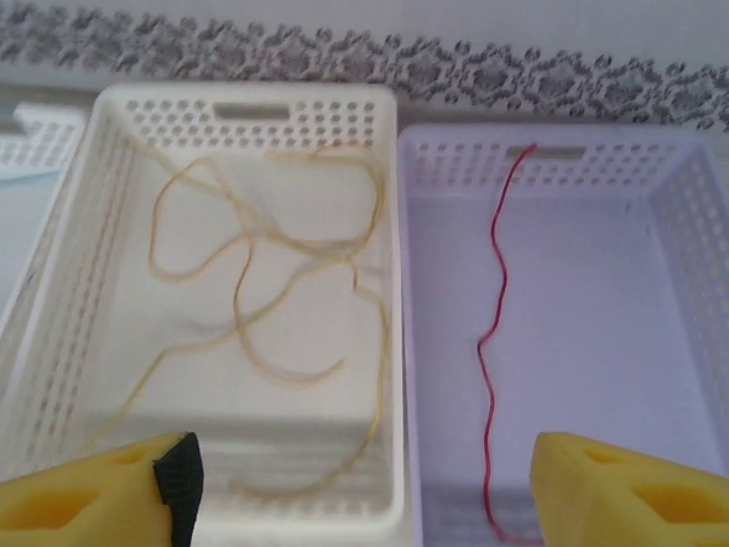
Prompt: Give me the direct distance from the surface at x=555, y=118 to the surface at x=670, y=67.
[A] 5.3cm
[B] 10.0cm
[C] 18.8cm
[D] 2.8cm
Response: B

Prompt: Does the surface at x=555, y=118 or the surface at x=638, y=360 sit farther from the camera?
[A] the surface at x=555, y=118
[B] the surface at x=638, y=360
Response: A

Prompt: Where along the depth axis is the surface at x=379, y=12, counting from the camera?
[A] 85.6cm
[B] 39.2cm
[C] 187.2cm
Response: B

